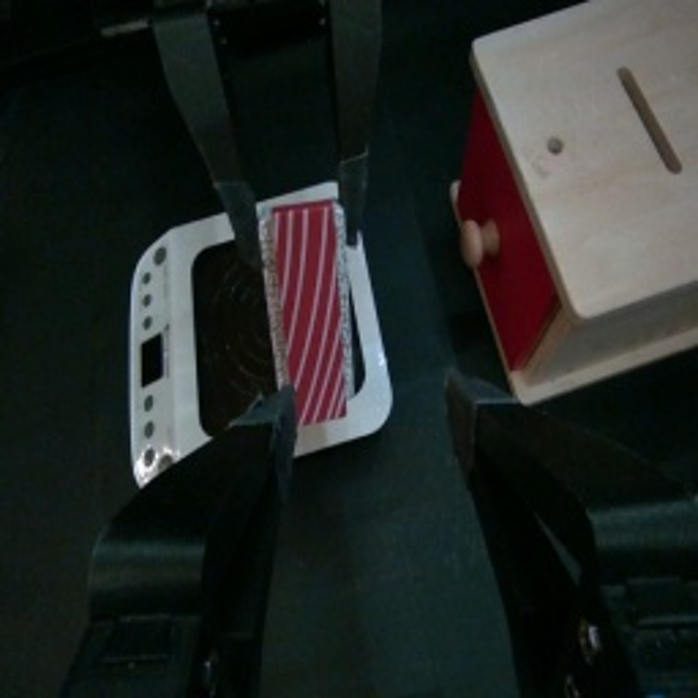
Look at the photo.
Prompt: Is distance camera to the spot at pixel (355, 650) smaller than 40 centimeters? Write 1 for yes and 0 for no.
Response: 1

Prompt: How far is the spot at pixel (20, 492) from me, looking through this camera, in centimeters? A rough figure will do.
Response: Estimated at 29 centimeters.

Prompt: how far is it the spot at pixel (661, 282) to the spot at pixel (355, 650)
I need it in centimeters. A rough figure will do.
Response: It comes to 22 centimeters.

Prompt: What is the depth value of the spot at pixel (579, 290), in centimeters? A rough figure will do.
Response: I'd estimate 19 centimeters.

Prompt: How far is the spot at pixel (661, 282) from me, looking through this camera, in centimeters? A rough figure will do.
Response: The camera is 19 centimeters from the spot at pixel (661, 282).

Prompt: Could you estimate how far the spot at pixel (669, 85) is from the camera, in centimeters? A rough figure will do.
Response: 22 centimeters.

